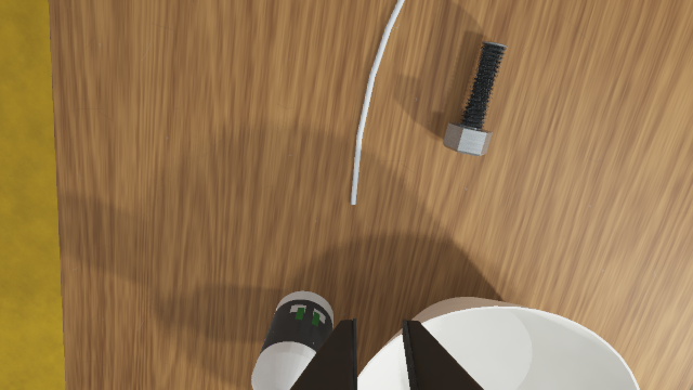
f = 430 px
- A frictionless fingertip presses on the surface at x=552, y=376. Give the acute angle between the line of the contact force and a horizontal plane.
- 28 degrees
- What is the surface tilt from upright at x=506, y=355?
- 90 degrees
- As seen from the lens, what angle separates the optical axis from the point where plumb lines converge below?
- 18 degrees
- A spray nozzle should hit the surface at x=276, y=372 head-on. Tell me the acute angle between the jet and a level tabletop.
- 31 degrees
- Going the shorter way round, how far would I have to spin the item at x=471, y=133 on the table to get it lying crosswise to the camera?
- 79 degrees
